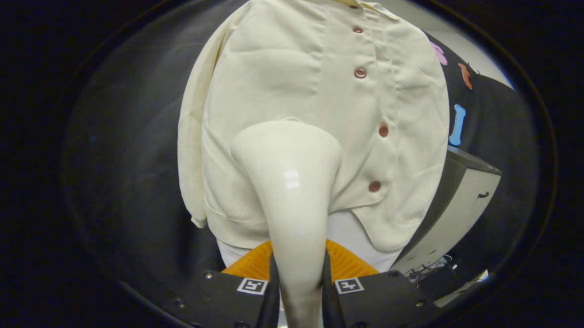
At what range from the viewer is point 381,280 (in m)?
0.050

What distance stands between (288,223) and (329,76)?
16.1 centimetres

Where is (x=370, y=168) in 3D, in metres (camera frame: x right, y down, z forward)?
(0.090, 0.005, 0.166)

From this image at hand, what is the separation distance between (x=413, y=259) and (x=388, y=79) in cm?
50.0

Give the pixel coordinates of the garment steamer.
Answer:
(293, 197)

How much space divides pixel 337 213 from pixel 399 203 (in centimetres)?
8.9

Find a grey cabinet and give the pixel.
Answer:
(457, 206)

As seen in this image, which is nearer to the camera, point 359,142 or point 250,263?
point 250,263

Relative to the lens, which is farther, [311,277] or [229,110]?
[229,110]

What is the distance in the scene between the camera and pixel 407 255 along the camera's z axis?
241 mm

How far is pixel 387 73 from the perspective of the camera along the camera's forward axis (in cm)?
13.4

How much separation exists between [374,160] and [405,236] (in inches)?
6.13

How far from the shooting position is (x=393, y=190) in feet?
0.563

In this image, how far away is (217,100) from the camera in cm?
14.6

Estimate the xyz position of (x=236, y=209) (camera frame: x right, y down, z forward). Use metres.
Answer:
(-0.064, 0.058, 0.166)

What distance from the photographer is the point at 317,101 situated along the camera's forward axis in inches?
5.78

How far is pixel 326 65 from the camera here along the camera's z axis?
0.134 m

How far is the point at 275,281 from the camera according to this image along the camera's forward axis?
68mm

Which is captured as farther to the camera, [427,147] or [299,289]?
[427,147]
